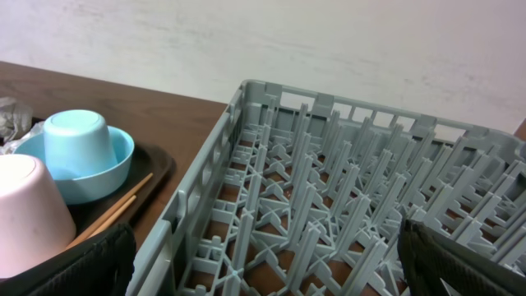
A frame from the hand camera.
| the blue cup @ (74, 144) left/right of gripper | left |
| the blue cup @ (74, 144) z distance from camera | 26.8 cm |
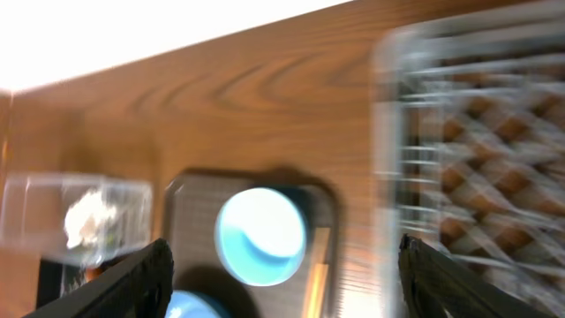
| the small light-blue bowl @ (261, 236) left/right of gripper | left |
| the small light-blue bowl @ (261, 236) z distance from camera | 40.9 cm |
